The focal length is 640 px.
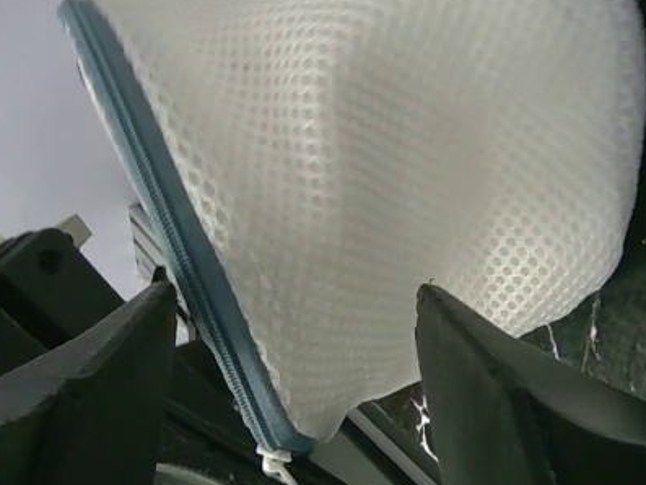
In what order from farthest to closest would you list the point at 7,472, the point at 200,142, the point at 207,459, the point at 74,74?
the point at 74,74
the point at 207,459
the point at 200,142
the point at 7,472

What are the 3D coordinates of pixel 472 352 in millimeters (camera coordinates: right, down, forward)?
(23, 17, 102)

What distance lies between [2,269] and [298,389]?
3.57 inches

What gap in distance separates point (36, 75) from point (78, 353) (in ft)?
2.120

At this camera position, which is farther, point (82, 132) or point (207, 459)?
point (82, 132)

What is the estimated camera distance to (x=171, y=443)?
0.547 feet

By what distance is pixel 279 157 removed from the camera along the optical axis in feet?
0.469

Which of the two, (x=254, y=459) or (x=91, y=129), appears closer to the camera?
(x=254, y=459)

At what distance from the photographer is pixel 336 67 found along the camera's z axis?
0.142 m

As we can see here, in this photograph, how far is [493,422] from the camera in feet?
0.296

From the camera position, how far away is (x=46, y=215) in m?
0.720

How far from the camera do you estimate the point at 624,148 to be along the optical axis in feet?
0.569

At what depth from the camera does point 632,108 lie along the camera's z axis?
0.170m

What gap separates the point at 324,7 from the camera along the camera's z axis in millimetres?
148

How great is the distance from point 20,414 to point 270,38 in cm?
10.2

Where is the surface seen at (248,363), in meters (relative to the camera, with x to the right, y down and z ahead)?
(-0.018, 0.028, 0.150)

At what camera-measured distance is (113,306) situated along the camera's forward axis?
189mm

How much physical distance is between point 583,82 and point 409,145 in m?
0.051

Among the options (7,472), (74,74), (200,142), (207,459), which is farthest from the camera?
(74,74)

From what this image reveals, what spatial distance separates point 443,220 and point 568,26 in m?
0.058

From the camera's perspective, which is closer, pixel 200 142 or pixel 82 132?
pixel 200 142

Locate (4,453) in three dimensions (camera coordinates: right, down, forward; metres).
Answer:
(-0.032, 0.021, 0.063)
